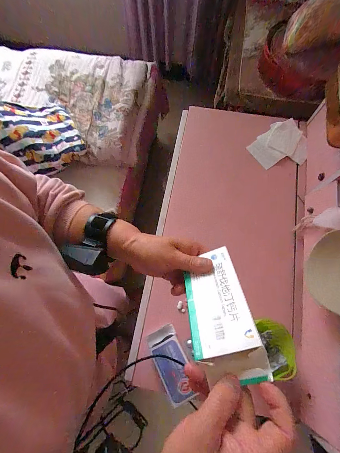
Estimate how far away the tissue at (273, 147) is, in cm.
67.0
